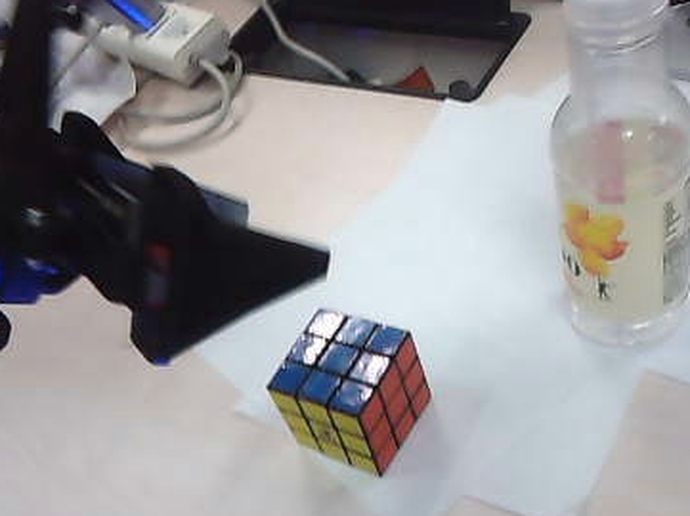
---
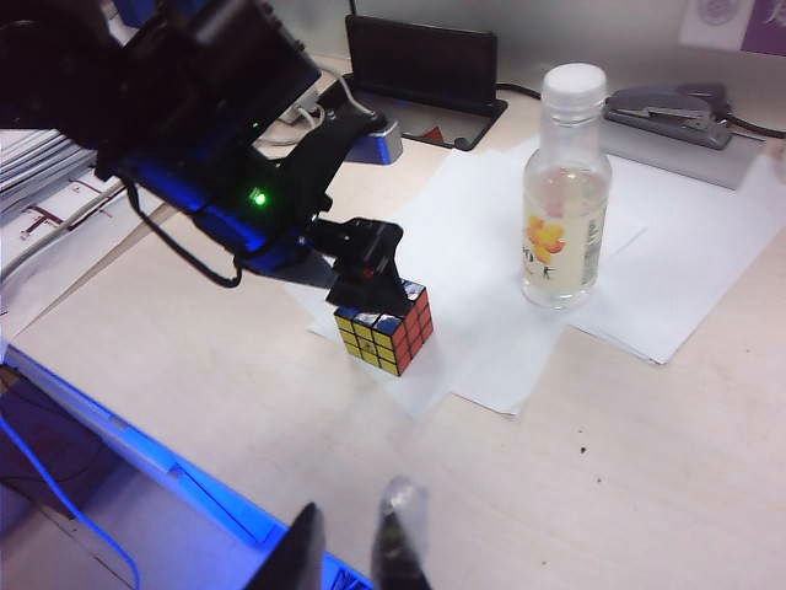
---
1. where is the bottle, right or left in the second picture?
Right.
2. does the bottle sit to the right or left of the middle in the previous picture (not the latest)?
Right.
